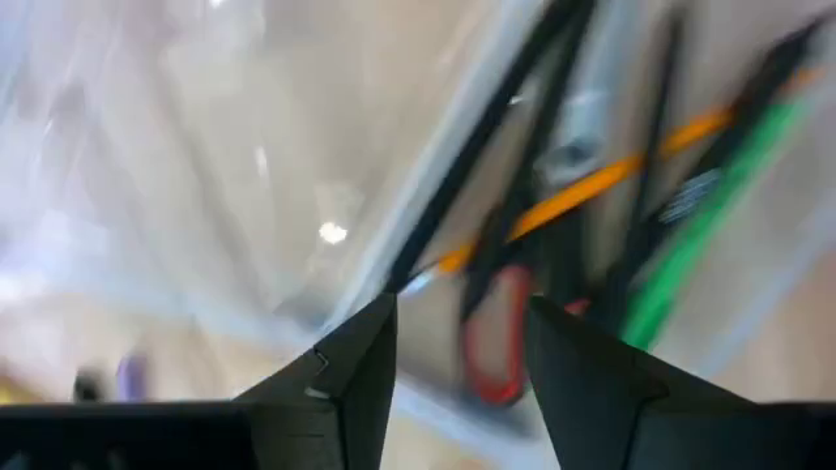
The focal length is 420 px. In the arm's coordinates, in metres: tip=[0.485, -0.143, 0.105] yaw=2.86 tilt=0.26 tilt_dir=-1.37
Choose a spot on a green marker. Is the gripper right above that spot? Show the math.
Green marker: pixel (712, 214)
Going straight down, the gripper lands at: (467, 259)
Gap right in the picture: about 0.101 m
Gap up in the picture: about 0.021 m
Picture right, in the arm's axes = (cos(yaw), sin(yaw)) = (cos(2.86), sin(2.86)) = (-0.961, 0.278)
Picture up, in the arm's axes = (-sin(yaw), cos(yaw)) = (-0.278, -0.961)
Move = gap right * picture right + gap up * picture up = 0.101 * (-0.961, 0.278) + 0.021 * (-0.278, -0.961) = (-0.103, 0.008) m
New position = tip + move = (0.485, -0.143) + (-0.103, 0.008) = (0.382, -0.135) m
Length of the move = sqrt((-0.103)^2 + 0.008^2) = 0.103 m
Lined up (within 0.02 m)? 0.103 >= 0.02, so no
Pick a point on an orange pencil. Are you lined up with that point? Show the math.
Orange pencil: pixel (589, 183)
Going straight down, the gripper lands at: (467, 259)
Gap right in the picture: about 0.049 m
Gap up in the picture: about 0.034 m
Picture right, in the arm's axes = (cos(yaw), sin(yaw)) = (cos(2.86), sin(2.86)) = (-0.961, 0.278)
Picture up, in the arm's axes = (-sin(yaw), cos(yaw)) = (-0.278, -0.961)
Move = gap right * picture right + gap up * picture up = 0.049 * (-0.961, 0.278) + 0.034 * (-0.278, -0.961) = (-0.057, -0.019) m
New position = tip + move = (0.485, -0.143) + (-0.057, -0.019) = (0.428, -0.162) m
Length of the move = sqrt((-0.057)^2 + (-0.019)^2) = 0.060 m
Lined up (within 0.02 m)? 0.060 >= 0.02, so no
